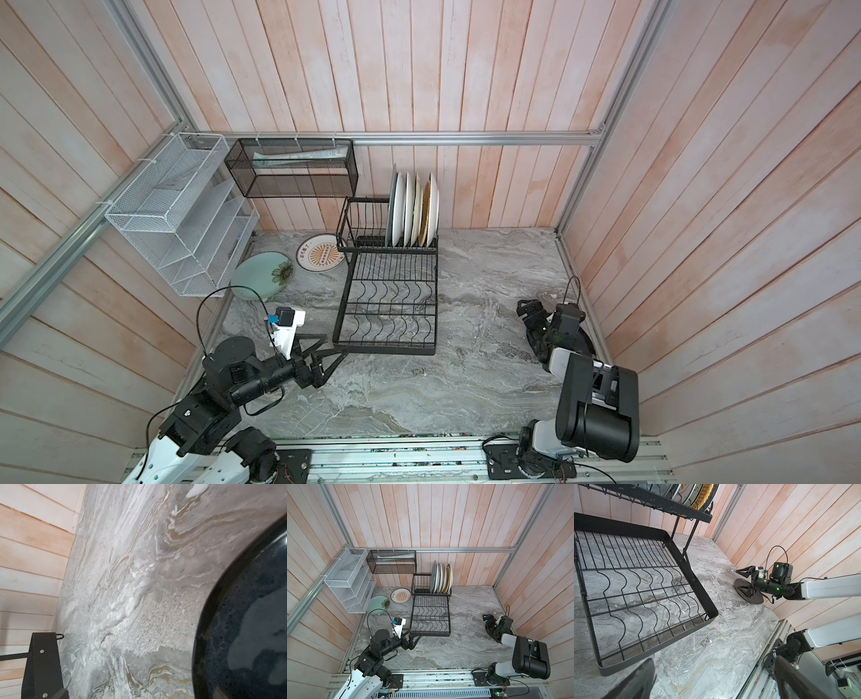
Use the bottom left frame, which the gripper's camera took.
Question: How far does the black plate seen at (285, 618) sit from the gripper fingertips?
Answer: About 9.3 centimeters

